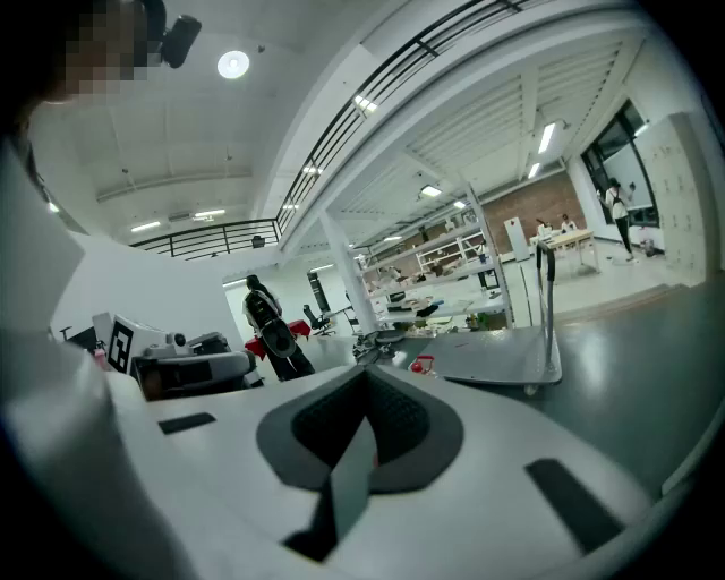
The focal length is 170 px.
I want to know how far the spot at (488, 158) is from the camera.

2.74 m

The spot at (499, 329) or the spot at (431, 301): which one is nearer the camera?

the spot at (499, 329)

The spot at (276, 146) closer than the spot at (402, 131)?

no

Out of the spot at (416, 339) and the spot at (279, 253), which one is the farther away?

the spot at (279, 253)

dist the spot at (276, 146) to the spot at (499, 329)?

6.15 m

